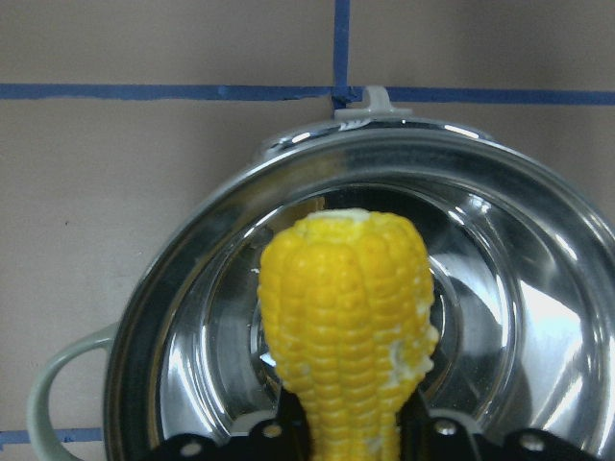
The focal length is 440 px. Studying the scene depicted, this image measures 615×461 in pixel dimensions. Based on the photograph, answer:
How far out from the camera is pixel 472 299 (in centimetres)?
25.8

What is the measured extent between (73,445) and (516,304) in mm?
306

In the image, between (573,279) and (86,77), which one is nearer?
(573,279)

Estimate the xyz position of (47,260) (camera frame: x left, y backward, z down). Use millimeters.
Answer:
(172, -289, 20)

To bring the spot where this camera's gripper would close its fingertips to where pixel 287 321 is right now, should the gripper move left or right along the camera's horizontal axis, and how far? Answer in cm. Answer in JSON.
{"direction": "left", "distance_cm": 1.9}

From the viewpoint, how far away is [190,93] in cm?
27.8

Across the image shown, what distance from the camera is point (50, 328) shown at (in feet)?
0.970

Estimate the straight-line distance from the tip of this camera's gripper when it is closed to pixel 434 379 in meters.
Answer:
0.131

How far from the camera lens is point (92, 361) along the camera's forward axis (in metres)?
0.301

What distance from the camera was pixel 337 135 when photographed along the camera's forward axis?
161 mm

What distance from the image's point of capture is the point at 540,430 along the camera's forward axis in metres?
0.107

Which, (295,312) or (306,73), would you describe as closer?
(295,312)

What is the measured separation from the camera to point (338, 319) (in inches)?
4.84

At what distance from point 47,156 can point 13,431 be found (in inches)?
7.54

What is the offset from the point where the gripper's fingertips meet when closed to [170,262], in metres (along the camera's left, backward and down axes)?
(0.065, -0.008, -0.046)

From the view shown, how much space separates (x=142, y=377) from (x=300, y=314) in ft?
0.301

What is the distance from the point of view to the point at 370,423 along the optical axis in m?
0.130

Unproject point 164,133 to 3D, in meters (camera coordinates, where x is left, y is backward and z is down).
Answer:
(0.093, -0.281, -0.061)

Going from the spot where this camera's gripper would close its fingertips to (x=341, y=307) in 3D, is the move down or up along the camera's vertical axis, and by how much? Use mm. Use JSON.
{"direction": "up", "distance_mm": 37}

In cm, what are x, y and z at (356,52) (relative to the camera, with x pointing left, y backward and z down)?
(-2.8, -28.2, -11.3)

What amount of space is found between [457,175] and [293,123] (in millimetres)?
140

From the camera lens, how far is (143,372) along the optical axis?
179mm

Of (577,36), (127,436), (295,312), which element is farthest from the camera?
(577,36)

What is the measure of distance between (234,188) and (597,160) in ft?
0.866

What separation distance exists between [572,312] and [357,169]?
0.425 ft

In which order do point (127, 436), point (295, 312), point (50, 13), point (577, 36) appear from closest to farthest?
1. point (295, 312)
2. point (127, 436)
3. point (50, 13)
4. point (577, 36)
